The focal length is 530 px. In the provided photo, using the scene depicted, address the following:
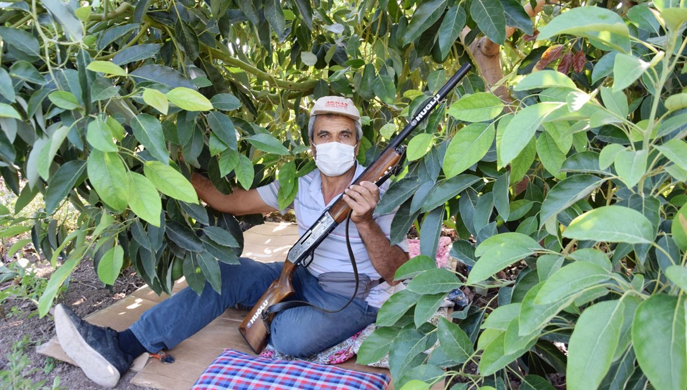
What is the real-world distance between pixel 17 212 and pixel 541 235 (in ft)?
3.90

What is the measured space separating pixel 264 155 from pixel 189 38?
2.32ft

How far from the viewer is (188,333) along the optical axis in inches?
82.0

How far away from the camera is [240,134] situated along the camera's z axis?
5.11 feet

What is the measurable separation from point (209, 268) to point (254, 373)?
425 mm

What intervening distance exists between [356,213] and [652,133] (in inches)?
44.9

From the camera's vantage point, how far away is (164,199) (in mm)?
1559

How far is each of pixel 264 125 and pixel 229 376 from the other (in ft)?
4.24

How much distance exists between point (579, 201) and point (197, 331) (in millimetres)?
1626

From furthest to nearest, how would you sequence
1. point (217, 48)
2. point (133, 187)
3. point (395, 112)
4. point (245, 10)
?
point (395, 112) → point (217, 48) → point (245, 10) → point (133, 187)

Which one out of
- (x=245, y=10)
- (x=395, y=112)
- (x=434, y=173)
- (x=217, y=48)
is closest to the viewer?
(x=434, y=173)

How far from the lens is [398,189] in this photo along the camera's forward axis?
133 centimetres

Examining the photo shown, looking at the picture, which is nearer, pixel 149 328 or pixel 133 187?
pixel 133 187

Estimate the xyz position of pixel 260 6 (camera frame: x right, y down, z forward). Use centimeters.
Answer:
(-24, -54, 152)

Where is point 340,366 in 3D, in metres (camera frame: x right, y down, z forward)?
(-0.01, 0.65, 2.01)

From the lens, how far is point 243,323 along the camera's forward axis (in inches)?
84.0

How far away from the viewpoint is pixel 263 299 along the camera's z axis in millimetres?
2074

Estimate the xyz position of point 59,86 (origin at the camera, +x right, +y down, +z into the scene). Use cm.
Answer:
(-51, -20, 96)

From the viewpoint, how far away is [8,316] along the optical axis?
2436 millimetres

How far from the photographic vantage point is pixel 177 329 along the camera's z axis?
2045mm

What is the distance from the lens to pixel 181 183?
0.86 meters

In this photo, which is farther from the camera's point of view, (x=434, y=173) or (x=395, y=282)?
(x=395, y=282)

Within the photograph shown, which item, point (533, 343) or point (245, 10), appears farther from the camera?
point (245, 10)
